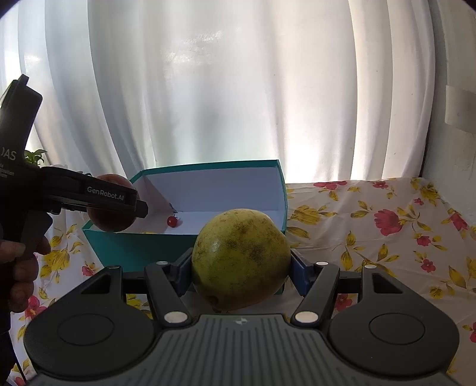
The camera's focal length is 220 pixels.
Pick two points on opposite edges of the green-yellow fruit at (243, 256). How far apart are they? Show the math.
True size ≈ 5.0 cm
Opposite edges: (192, 273), (287, 242)
Size in the image = √((287 - 192)² + (273 - 242)²) = 100 px
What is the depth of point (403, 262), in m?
0.28
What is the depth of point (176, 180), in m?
0.43
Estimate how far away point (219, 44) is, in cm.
37.3
